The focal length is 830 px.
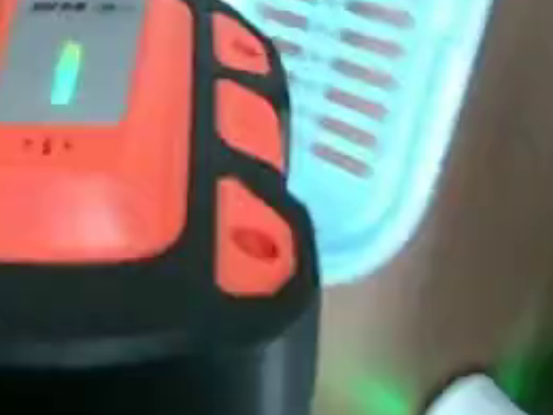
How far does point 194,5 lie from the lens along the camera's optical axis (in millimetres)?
116

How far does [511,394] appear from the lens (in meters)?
1.139

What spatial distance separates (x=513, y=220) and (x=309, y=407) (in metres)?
0.915

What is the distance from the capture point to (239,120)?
99mm

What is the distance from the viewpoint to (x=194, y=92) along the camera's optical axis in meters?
0.100

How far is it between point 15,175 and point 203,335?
0.085 feet

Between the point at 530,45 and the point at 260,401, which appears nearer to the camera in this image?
the point at 260,401

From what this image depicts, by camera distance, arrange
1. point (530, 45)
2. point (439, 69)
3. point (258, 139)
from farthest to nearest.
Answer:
point (530, 45) > point (439, 69) > point (258, 139)

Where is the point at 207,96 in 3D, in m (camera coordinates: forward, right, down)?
(0.100, -0.009, -0.013)

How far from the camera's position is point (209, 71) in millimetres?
104

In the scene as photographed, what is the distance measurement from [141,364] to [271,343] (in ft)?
0.039

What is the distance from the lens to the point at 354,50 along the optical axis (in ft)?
1.747

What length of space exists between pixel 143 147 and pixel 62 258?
0.056ft

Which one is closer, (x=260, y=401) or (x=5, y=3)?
(x=260, y=401)

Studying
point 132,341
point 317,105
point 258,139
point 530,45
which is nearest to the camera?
point 132,341

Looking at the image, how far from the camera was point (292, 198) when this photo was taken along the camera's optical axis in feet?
0.301

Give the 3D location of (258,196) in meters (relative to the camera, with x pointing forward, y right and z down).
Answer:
(0.089, -0.002, -0.001)

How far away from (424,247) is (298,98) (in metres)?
0.354

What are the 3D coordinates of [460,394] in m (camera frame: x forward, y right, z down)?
(1.014, 0.207, 0.216)

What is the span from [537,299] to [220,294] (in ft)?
3.452

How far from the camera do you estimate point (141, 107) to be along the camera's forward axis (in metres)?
0.093

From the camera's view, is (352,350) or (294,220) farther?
(352,350)

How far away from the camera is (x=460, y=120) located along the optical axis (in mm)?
829
